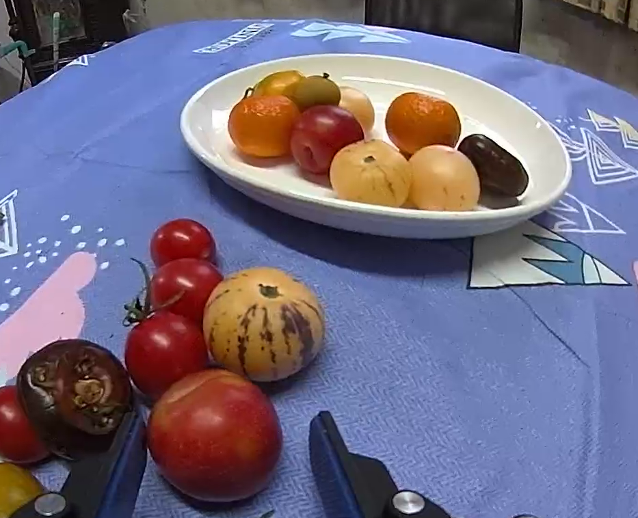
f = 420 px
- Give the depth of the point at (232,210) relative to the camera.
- Roughly 8.7 in from the viewpoint.
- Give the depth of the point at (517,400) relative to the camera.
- Roughly 5.7 in from the viewpoint.
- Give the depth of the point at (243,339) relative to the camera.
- Roughly 5.1 in from the viewpoint.
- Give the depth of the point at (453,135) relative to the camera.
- Roughly 9.4 in from the viewpoint.
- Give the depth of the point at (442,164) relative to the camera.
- Roughly 8.0 in from the viewpoint.
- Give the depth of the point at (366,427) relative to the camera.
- Roughly 5.4 in from the viewpoint.
